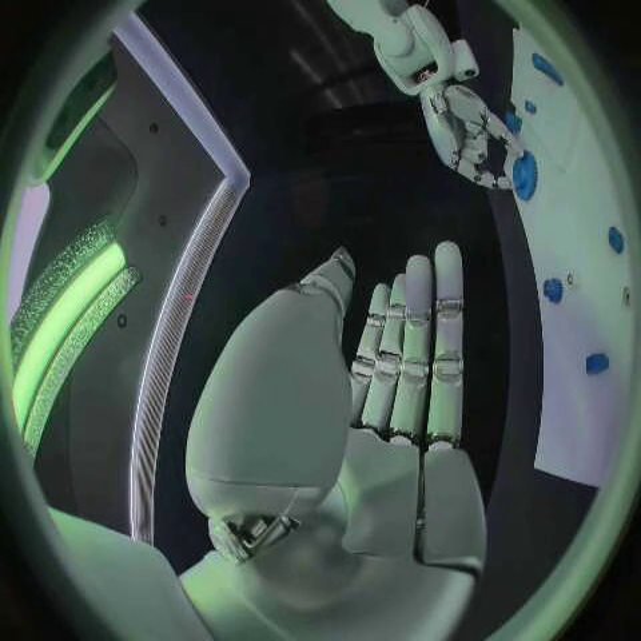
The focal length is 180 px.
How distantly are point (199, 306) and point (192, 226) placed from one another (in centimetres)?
54.5

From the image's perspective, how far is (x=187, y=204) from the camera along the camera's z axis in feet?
3.57

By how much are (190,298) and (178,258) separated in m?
0.27

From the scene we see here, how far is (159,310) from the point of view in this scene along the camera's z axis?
957 mm

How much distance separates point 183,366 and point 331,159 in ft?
4.97

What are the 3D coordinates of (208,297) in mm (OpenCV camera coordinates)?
(-789, -128, 1110)

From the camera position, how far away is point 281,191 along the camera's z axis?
1184 mm

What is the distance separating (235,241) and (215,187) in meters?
0.58

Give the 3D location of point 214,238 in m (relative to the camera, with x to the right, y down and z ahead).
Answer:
(-0.883, -0.534, 1.267)

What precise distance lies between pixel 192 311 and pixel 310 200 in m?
1.04

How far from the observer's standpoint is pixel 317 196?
995 mm

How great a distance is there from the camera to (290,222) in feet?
3.32

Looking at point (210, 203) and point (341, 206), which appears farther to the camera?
point (210, 203)

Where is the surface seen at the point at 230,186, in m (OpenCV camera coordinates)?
(-0.855, -0.995, 1.378)

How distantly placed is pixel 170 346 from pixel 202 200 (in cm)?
97.5

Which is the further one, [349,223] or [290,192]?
[290,192]

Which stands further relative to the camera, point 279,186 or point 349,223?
point 279,186

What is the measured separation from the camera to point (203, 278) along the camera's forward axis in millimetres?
1203

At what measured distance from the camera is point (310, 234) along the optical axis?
0.91 metres

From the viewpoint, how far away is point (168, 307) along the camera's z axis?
1.01 meters

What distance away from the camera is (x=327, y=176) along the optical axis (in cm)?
102.3
